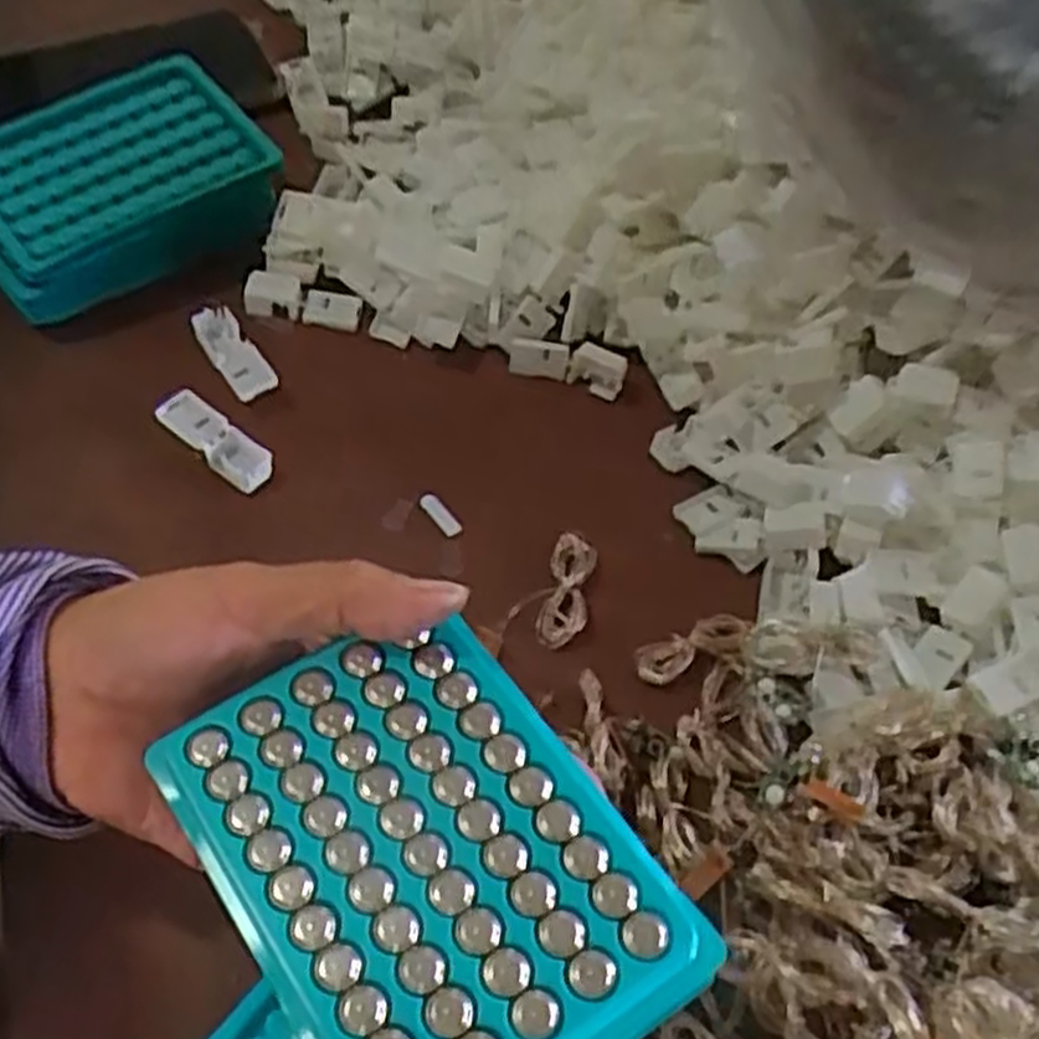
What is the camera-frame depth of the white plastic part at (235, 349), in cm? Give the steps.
Opposite edges: (201, 309), (263, 396)
Physical size across the view: about 5.0 cm
Size in the image = sqrt((263 - 201)^2 + (396 - 309)^2) = 107 px
Focal length: about 990 px
Depth = focal length * physical size / size in the image = 990 * 5.0 / 107 = 46.3 cm
